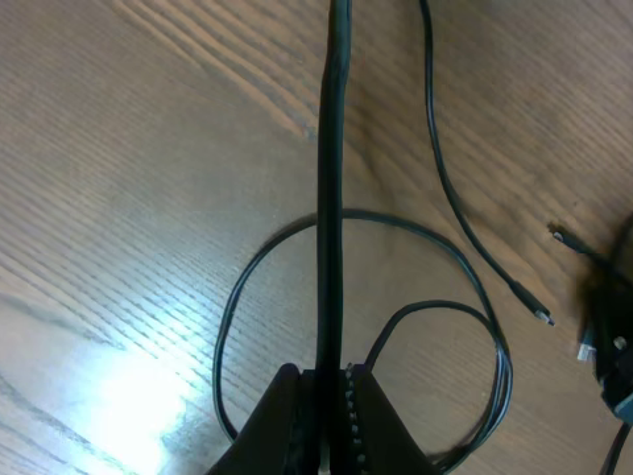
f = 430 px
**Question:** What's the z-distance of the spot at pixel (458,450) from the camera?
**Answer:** roughly 31.0 cm

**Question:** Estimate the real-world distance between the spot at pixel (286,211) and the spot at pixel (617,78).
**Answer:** roughly 25.7 cm

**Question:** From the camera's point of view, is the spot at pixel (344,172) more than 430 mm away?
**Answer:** no

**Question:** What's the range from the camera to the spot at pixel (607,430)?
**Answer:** roughly 32.0 cm

